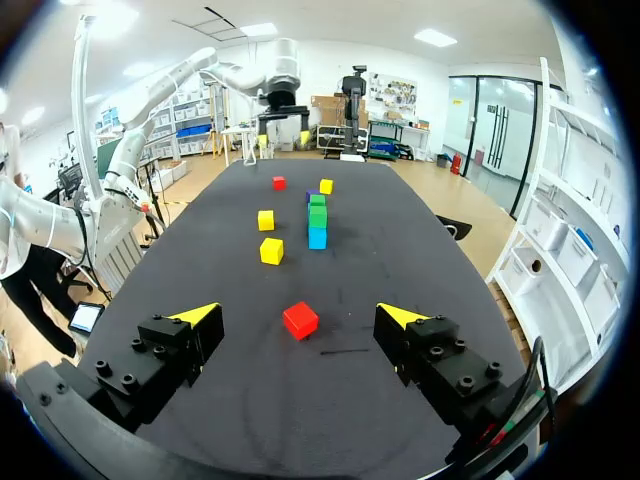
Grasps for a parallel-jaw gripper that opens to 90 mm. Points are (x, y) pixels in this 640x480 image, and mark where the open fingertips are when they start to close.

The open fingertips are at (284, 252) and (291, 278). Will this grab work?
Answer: No

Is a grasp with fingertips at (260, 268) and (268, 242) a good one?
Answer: Yes

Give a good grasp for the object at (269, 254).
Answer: [[258, 253], [287, 257]]

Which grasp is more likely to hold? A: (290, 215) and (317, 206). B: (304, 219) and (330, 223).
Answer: B

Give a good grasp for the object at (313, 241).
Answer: [[304, 220], [330, 220]]

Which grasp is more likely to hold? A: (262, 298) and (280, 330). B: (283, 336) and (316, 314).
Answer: B

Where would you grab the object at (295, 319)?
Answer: [[272, 338], [318, 305]]

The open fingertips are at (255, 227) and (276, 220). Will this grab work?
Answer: Yes

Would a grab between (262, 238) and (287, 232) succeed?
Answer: No

